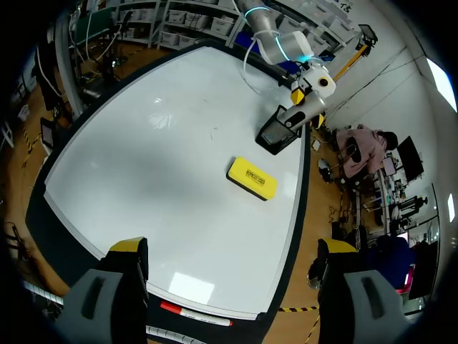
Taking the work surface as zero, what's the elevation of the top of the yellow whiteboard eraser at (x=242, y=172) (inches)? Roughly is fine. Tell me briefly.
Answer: Its top is 1 inch up.
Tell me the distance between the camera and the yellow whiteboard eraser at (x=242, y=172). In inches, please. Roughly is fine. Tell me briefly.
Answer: Its depth is about 12 inches.
